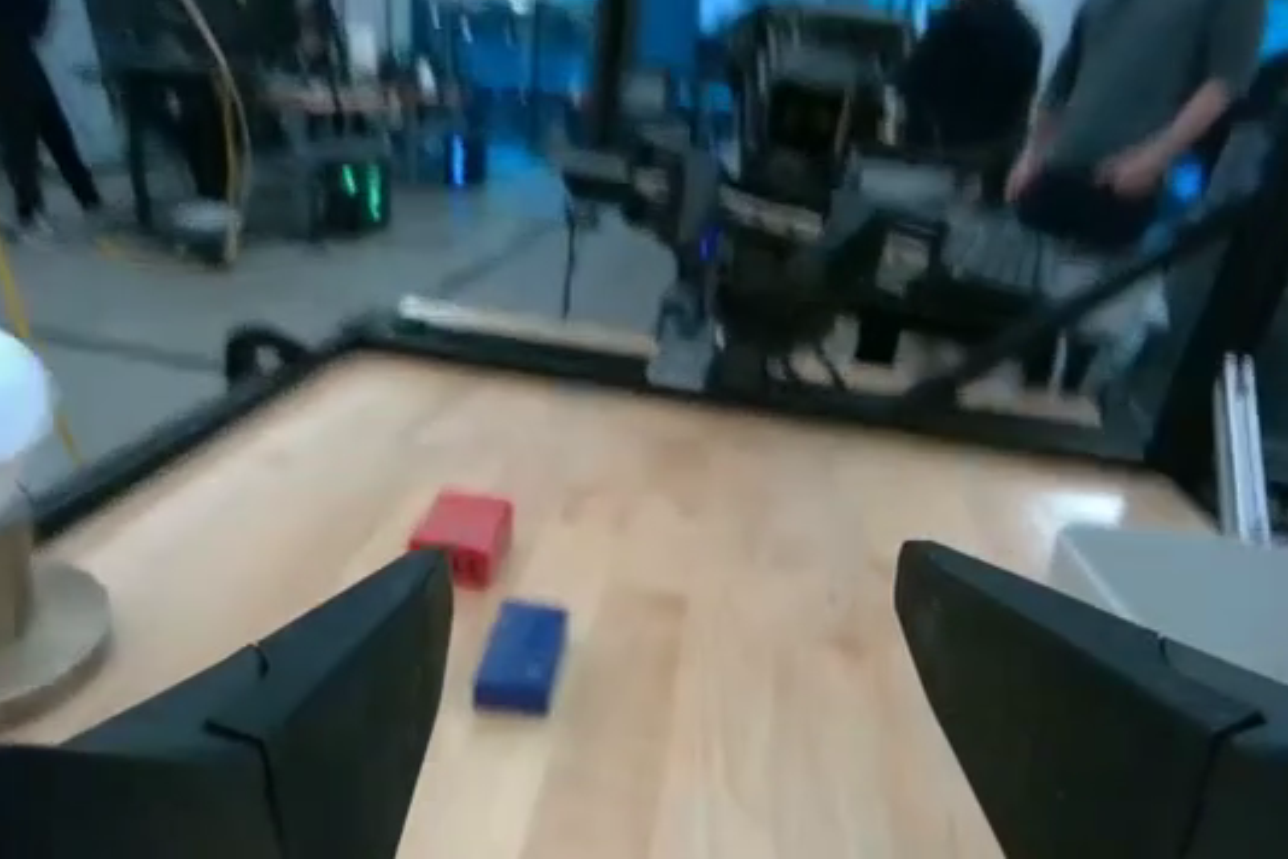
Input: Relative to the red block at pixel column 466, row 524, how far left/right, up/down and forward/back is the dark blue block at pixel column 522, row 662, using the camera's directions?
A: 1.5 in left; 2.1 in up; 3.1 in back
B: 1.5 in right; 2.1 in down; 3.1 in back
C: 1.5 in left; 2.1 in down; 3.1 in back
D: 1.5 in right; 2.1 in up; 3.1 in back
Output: B
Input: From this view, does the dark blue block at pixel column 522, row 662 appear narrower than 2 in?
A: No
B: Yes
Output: B
